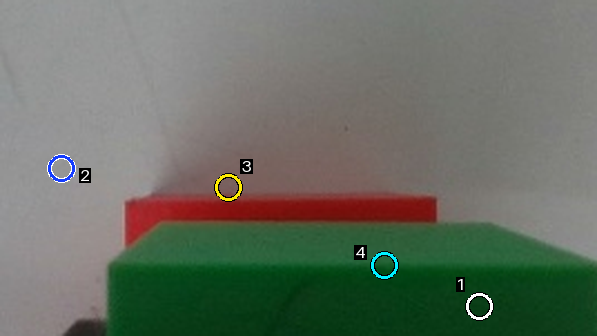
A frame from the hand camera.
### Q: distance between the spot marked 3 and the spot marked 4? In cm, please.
9.9 cm

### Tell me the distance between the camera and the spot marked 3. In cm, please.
20.4 cm

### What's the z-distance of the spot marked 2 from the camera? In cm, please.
20.0 cm

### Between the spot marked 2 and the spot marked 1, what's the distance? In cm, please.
11.5 cm

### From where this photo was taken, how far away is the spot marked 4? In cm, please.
10.8 cm

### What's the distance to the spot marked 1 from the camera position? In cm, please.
10.8 cm

